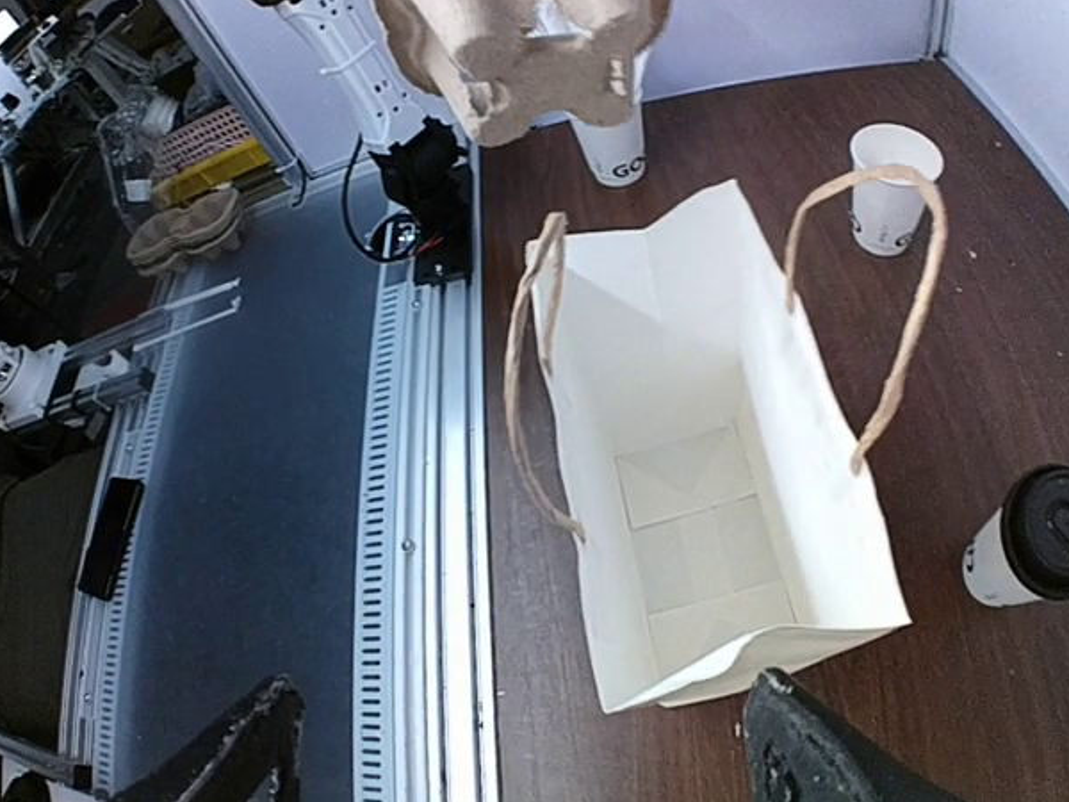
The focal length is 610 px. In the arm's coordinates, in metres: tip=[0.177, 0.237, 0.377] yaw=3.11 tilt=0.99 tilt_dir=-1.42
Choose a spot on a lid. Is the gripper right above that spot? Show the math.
Lid: at (1027, 523)
Where the gripper would land: (657, 715)
Gap right in the picture ≈ 0.251 m
Gap up in the picture ≈ 0.068 m
Picture right, in the arm's axes = (cos(yaw), sin(yaw)) = (cos(3.11), sin(3.11)) = (-1.000, 0.032)
Picture up, in the arm's axes = (-sin(yaw), cos(yaw)) = (-0.032, -1.000)
Move = gap right * picture right + gap up * picture up = 0.251 * (-1.000, 0.032) + 0.068 * (-0.032, -1.000) = (-0.253, -0.060) m
Target = tip + move = (0.177, 0.237) + (-0.253, -0.060) = (-0.076, 0.177) m
Length of the move = sqrt((-0.253)^2 + (-0.060)^2) = 0.260 m
Lined up (within 0.02 m)? 0.260 >= 0.02, so no
